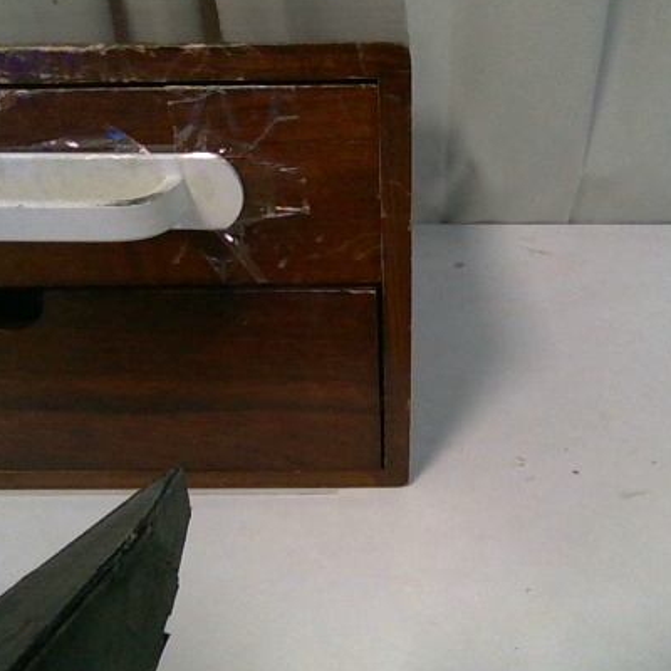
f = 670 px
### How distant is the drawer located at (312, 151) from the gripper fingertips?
7.1 in

